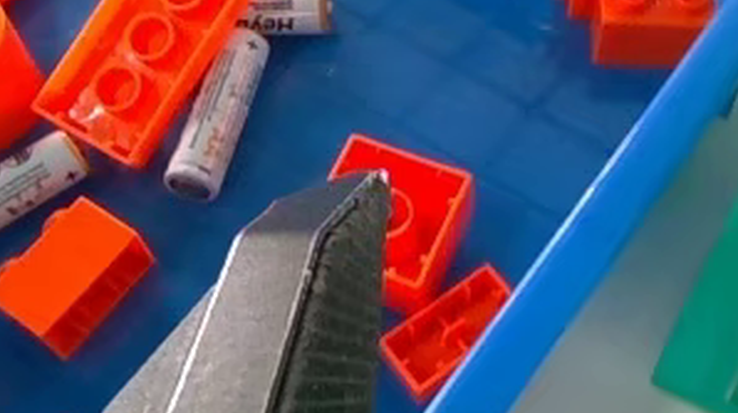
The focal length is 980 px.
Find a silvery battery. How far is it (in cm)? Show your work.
Position in the image: (295, 11)
Edges: (248, 8), (330, 8)
Apparent span = 330 − 248 = 82 px
Real span ≈ 2.2 cm
Distance from the camera = focal length × real span / apparent span = 980 × 2.2 / 82 = 26.3 cm
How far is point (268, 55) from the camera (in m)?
0.258
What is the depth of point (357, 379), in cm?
8.1
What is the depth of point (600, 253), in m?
0.175
